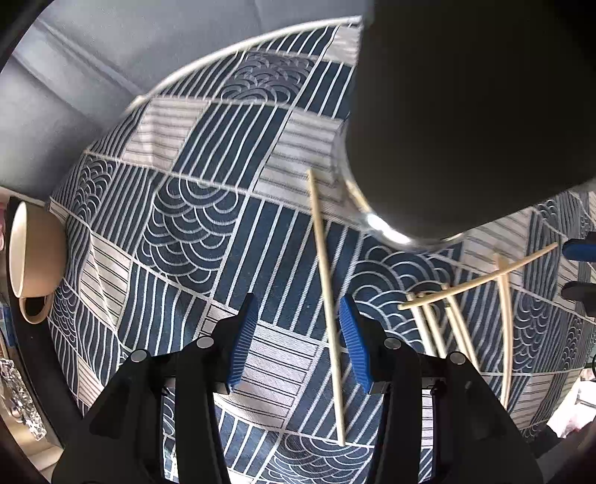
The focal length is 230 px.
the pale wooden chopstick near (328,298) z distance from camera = 0.135 meters
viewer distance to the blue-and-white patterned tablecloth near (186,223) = 0.150 meters
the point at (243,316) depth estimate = 0.096 meters
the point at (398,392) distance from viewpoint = 0.053 meters
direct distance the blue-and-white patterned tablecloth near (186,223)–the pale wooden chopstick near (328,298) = 0.109 meters
